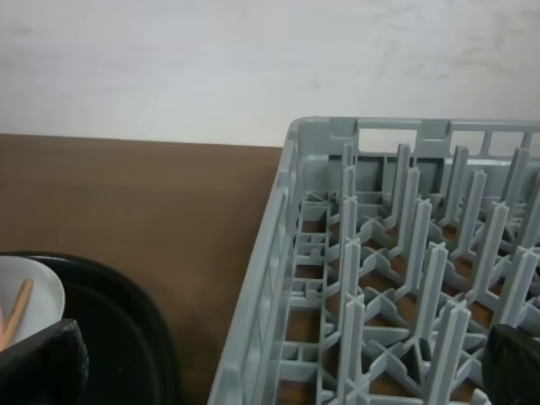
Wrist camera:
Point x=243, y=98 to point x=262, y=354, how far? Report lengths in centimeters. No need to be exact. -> 46 centimeters
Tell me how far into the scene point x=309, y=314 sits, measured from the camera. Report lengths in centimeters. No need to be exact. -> 33 centimeters
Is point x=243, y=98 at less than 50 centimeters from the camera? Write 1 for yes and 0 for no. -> 0
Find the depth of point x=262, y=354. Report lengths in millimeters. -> 228 millimeters
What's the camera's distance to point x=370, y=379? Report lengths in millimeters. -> 265 millimeters
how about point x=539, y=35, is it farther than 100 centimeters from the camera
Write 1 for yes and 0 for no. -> 0
